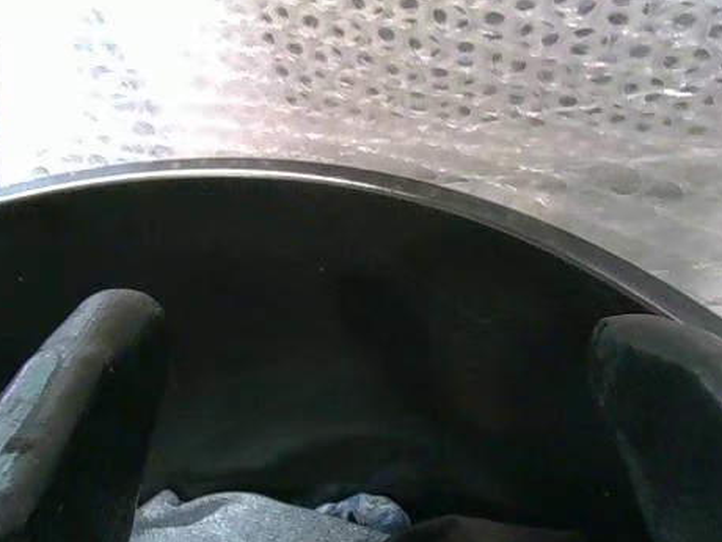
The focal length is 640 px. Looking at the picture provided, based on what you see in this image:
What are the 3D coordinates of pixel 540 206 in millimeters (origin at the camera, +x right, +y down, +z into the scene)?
(48, -17, 173)

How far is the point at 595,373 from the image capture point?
0.102 meters

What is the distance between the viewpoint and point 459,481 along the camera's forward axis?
0.248 m

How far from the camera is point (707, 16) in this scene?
5.32 inches

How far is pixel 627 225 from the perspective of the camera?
0.167 metres

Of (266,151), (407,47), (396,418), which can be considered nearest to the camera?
(407,47)

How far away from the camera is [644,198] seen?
0.162 metres

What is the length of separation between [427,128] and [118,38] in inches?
3.57

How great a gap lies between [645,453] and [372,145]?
0.386 feet

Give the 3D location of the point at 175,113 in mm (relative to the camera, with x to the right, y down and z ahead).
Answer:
(-55, -47, 189)

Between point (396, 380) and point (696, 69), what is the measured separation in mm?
136

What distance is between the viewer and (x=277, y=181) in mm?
195

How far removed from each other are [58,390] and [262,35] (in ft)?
0.418

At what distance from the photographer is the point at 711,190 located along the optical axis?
0.508 ft

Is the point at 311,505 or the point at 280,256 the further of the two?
the point at 311,505

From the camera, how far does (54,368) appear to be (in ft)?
0.227

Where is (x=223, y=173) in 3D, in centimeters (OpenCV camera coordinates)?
(-4.2, -3.0, 19.6)

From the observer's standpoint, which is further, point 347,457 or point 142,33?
point 347,457

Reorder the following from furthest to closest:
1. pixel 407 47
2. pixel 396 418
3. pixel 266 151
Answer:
pixel 396 418
pixel 266 151
pixel 407 47

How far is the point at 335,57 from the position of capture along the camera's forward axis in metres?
0.168

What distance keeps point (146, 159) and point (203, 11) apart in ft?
0.181

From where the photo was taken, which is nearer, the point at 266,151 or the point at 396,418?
the point at 266,151

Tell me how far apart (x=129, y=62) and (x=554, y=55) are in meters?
0.116
